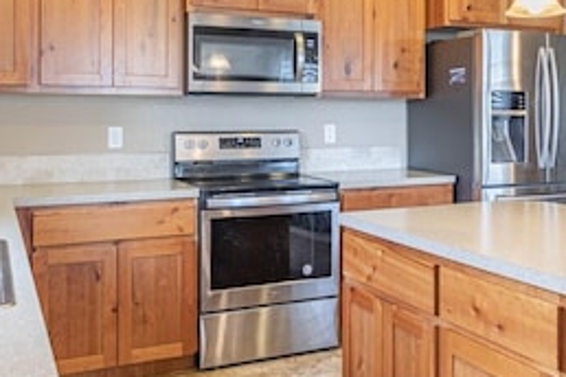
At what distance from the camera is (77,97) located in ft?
13.0

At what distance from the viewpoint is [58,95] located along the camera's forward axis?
12.6ft

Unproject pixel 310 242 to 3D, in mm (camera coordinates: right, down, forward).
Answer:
(146, 260, 3725)

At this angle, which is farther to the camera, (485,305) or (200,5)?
(200,5)

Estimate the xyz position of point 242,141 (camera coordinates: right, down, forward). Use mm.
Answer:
(-210, -265, 4139)

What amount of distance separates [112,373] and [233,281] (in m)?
0.66

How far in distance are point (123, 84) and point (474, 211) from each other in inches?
78.6

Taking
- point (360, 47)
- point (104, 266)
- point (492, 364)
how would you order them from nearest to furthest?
point (492, 364)
point (104, 266)
point (360, 47)

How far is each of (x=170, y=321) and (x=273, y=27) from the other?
153 centimetres

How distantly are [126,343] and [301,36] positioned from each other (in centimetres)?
172

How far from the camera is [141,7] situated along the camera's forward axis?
3720 millimetres

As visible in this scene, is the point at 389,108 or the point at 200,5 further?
the point at 389,108

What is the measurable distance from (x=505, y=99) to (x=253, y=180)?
56.3 inches

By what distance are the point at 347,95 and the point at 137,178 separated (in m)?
1.21

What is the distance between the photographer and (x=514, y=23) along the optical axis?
14.2 feet

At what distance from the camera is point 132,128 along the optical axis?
160 inches

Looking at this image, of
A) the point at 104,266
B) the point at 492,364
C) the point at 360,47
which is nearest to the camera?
the point at 492,364

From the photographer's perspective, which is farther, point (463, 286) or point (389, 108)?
point (389, 108)

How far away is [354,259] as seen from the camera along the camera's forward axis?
2505 mm

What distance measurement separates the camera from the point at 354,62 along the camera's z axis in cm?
413

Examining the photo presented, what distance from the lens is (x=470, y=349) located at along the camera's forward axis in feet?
6.19

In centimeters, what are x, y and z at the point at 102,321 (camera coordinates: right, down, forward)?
(-78, 58, 347)

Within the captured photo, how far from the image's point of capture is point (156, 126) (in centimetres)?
410
